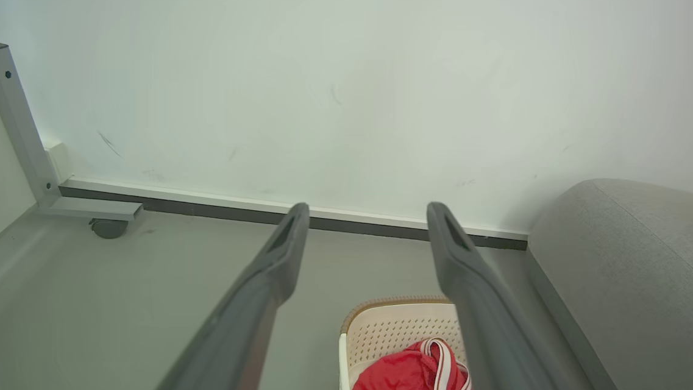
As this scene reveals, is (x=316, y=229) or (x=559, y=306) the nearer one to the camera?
(x=559, y=306)

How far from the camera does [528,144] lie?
69.8 cm

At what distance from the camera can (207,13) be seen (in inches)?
21.43

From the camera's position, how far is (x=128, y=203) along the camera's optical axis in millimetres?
657

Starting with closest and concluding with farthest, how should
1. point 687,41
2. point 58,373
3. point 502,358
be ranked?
point 502,358, point 58,373, point 687,41

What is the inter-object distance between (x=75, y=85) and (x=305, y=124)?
459 mm

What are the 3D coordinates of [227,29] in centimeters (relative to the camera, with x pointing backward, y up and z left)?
(-55.9, 30.6, 22.0)

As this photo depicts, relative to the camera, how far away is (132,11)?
1.758 feet

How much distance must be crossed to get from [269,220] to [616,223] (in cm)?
76.5

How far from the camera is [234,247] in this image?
27.77 inches

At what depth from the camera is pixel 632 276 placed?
464mm

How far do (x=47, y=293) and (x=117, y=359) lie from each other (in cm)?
21.0

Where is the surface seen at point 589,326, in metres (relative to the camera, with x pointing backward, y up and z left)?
(-0.521, -0.255, -0.472)

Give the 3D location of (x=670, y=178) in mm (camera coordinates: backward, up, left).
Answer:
(-753, 50, -928)

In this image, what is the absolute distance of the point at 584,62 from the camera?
0.602m

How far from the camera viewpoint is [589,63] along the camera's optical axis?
1.974 ft

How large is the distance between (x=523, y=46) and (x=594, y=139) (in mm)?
327

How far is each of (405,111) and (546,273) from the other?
499 millimetres

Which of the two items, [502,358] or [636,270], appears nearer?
[502,358]

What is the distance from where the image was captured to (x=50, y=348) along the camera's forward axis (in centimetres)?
46.5

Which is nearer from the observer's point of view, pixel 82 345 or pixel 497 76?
pixel 82 345

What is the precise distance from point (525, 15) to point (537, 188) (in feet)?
1.413

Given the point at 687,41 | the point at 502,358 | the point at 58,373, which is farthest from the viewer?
the point at 687,41
